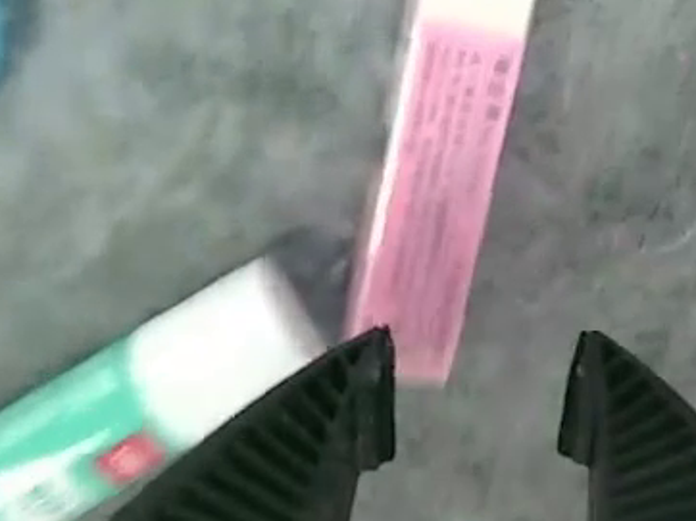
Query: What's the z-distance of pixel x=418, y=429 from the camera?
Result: 15.1 centimetres
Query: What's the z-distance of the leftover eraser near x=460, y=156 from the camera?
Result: 12.3 centimetres
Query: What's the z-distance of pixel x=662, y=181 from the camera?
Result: 13.9 centimetres
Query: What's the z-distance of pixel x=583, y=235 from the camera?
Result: 14.2 centimetres
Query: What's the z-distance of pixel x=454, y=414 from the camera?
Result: 15.1 centimetres
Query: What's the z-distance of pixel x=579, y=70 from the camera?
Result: 13.3 centimetres
